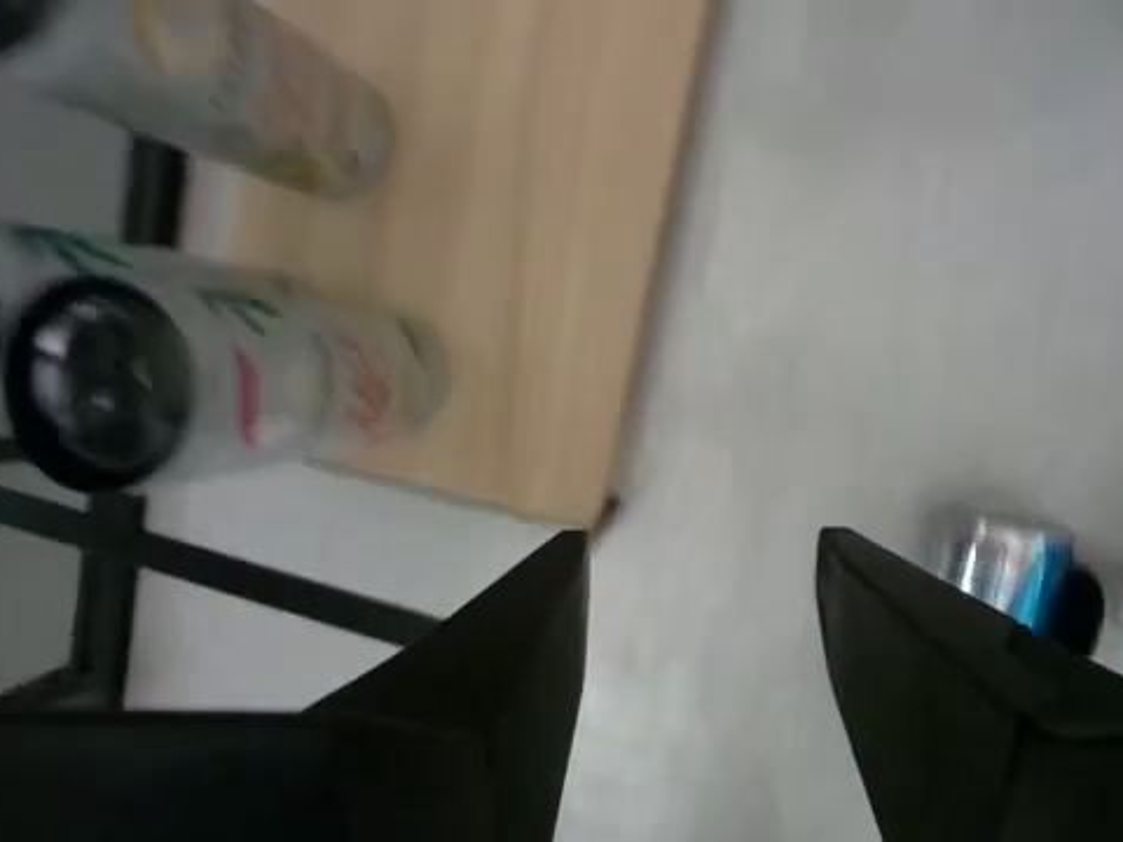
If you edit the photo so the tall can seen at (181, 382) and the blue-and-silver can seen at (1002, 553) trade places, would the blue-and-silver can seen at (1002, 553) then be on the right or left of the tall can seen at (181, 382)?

Left

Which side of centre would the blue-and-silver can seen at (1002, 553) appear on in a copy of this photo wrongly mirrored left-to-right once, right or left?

Left

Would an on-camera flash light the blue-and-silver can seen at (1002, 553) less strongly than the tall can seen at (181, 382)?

Yes

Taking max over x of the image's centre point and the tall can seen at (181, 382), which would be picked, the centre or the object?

The centre

